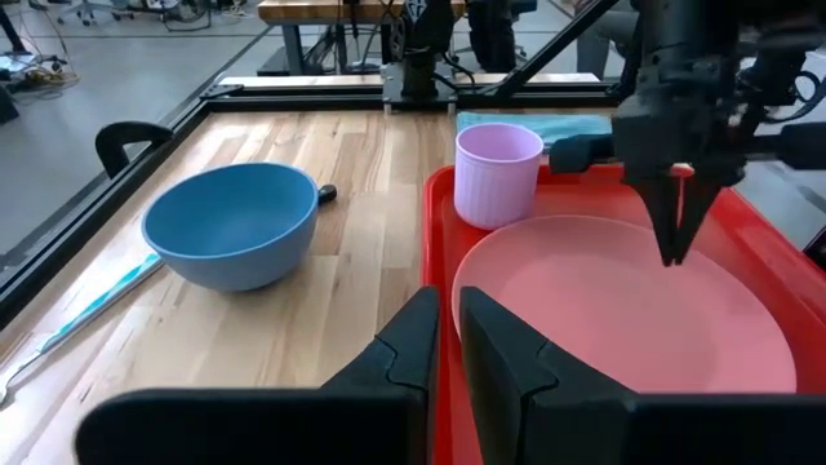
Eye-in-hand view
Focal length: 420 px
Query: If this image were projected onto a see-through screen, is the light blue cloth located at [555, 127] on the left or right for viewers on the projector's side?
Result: right
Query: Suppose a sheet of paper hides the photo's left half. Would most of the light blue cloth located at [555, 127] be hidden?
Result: no
